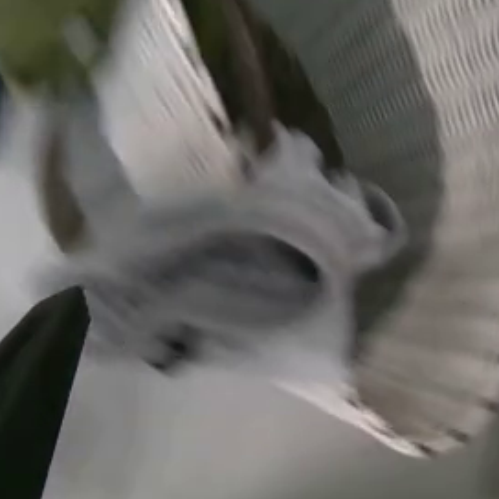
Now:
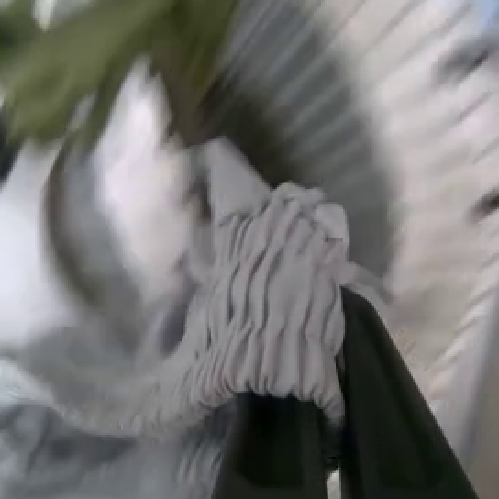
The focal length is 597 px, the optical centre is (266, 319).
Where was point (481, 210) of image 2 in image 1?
out of view
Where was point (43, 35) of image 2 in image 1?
out of view
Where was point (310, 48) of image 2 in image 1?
out of view
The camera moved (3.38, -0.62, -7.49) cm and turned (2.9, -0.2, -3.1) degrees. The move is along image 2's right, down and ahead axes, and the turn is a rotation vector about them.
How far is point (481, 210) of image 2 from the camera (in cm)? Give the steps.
Same point in image 1: out of view, so can't triangulate
Estimated depth ≈ 52.0 cm
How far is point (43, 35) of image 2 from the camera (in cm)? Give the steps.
Same point in image 1: out of view, so can't triangulate
Estimated depth ≈ 36.0 cm
